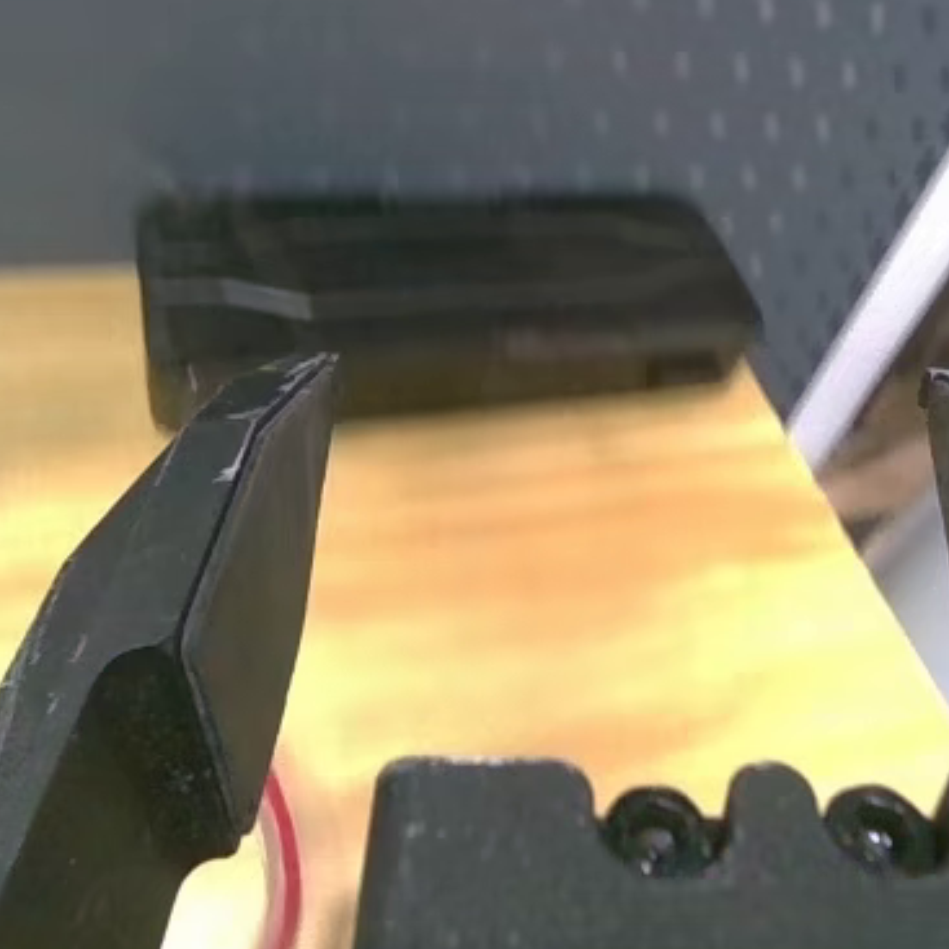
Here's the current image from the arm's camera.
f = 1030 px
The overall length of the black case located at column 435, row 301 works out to 19.9 cm.
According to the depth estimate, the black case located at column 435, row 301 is 31.7 cm from the camera.
